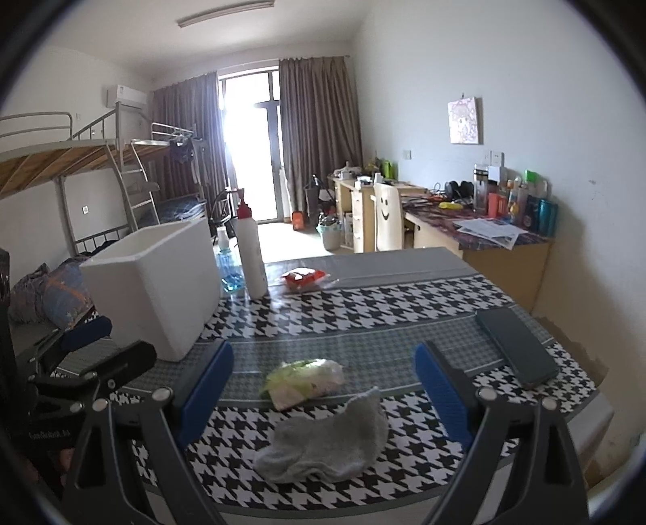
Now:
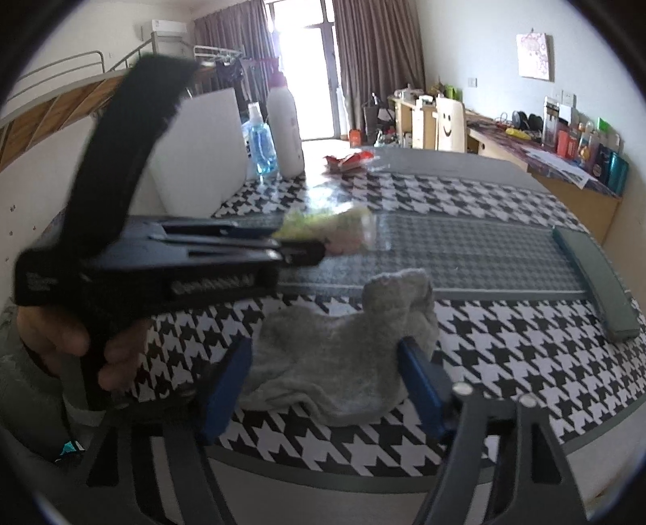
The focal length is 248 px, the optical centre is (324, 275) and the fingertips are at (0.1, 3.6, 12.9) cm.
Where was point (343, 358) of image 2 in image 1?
[332, 444]
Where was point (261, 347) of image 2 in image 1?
[278, 446]
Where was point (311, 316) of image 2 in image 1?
[306, 422]
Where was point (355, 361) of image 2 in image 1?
[340, 444]
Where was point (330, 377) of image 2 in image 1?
[327, 456]
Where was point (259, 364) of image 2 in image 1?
[281, 456]
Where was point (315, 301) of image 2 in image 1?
[304, 410]
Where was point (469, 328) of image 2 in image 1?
[408, 411]
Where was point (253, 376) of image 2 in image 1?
[280, 464]
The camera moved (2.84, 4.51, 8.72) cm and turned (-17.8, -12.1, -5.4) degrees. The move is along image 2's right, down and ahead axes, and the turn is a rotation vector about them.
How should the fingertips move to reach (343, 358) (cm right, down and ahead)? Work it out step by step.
Same point in image 1: (332, 444)
Lens distortion: too large to triangulate
Estimated depth ≈ 12.8 cm
Right of the camera ≈ 1.1 cm
Down from the camera ≈ 4.5 cm
From the fingertips = (right, down, depth) − fingertips = (1.1, 4.5, 12.8) − (0.1, 3.6, 12.9) = (1.0, 0.9, -0.1) cm
Between the fingers? yes
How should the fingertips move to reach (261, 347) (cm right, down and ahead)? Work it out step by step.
Same point in image 1: (278, 446)
Lens distortion: too large to triangulate
Estimated depth ≈ 14.1 cm
Right of the camera ≈ -3.8 cm
Down from the camera ≈ 4.3 cm
From the fingertips = (right, down, depth) − fingertips = (-3.8, 4.3, 14.1) − (0.1, 3.6, 12.9) = (-3.9, 0.7, 1.2) cm
Between the fingers? maybe
